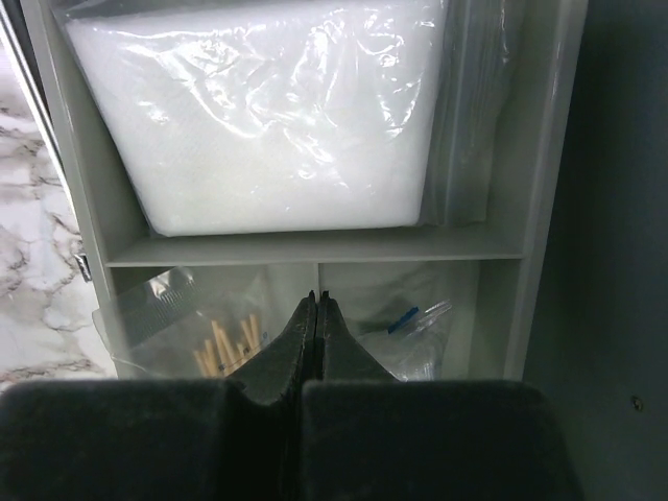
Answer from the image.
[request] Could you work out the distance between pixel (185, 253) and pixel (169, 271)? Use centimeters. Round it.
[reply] Just about 2 centimetres.
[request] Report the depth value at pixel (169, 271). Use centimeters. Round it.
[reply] Somewhere near 14 centimetres.
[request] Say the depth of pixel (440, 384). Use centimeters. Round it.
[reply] Somewhere near 3 centimetres.
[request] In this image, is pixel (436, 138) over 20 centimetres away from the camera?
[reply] no
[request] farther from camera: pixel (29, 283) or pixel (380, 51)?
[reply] The more distant is pixel (29, 283).
